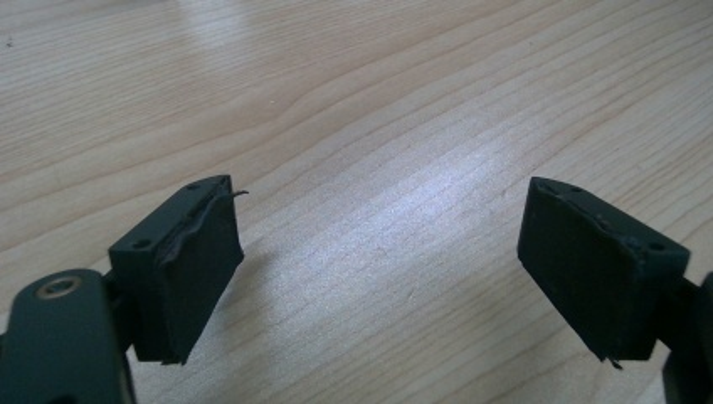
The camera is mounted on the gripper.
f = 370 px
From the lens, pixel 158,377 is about 0.099 m away.
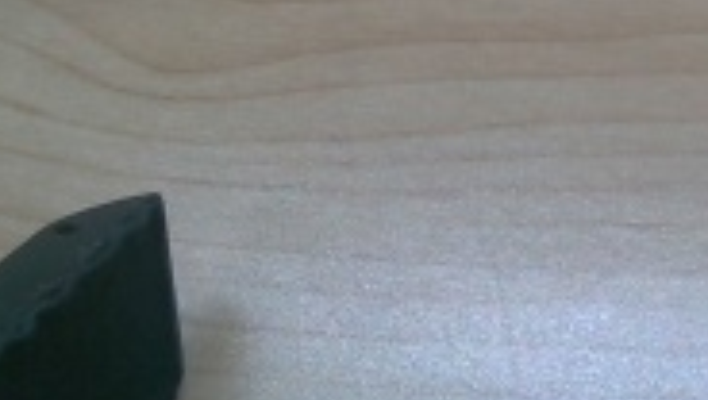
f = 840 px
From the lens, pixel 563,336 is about 0.102 m away.
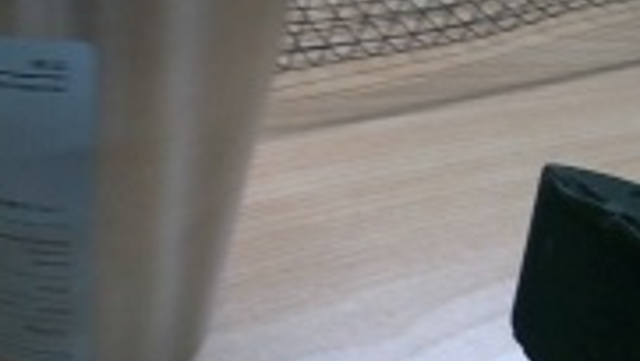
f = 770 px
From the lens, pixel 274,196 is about 0.273 m away.
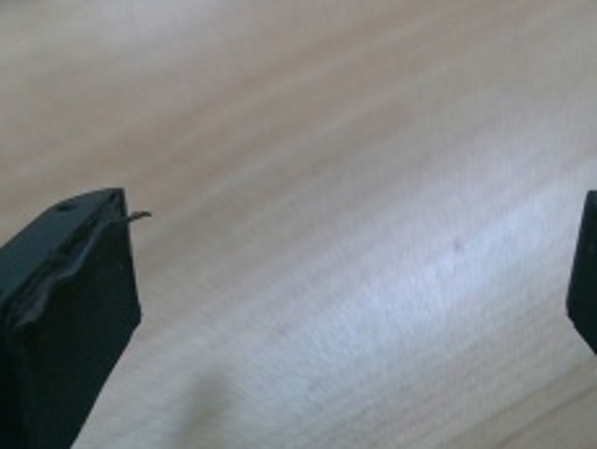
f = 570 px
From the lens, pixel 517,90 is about 0.174 m away.
